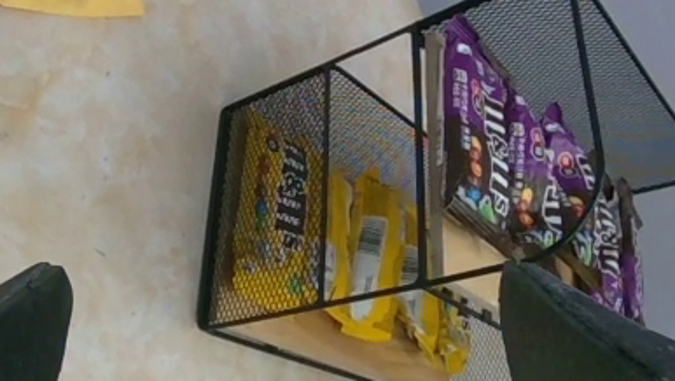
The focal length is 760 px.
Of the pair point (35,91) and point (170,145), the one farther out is point (170,145).
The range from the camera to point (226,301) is 18.2 inches.
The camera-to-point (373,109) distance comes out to 20.3 inches.
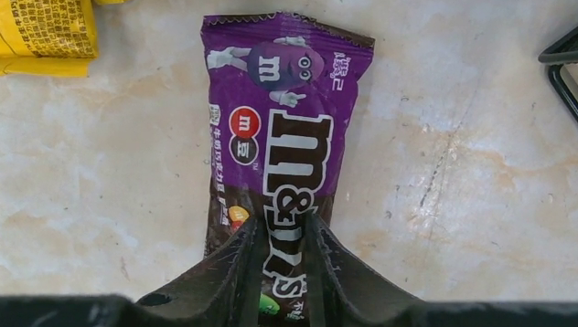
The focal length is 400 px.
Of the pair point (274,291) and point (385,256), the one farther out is point (385,256).
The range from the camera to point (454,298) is 6.6 inches.
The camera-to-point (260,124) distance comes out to 5.2 inches.
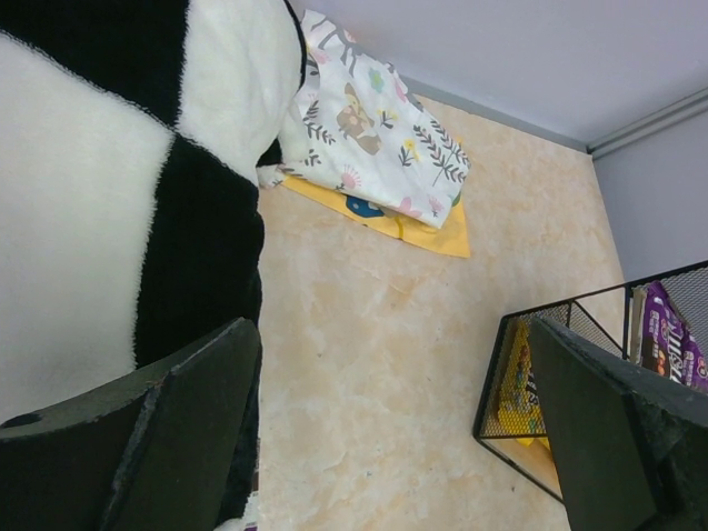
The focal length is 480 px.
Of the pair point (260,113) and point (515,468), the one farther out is point (515,468).
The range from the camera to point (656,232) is 32.8 inches.
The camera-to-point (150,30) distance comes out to 7.9 inches.
